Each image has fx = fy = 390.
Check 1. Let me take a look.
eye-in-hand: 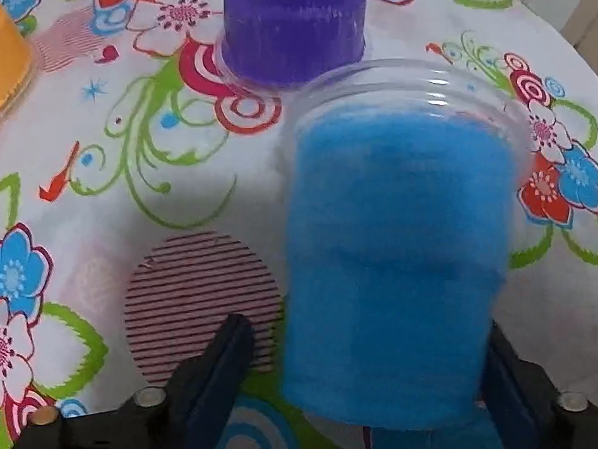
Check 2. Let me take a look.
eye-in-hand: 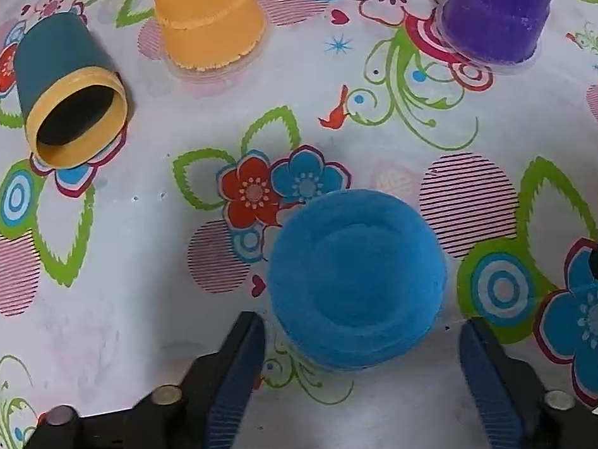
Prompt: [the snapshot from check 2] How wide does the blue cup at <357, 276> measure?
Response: 52 mm

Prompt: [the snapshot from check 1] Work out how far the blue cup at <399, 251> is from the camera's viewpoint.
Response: 87 mm

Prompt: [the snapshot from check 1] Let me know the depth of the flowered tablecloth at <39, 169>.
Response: 132 mm

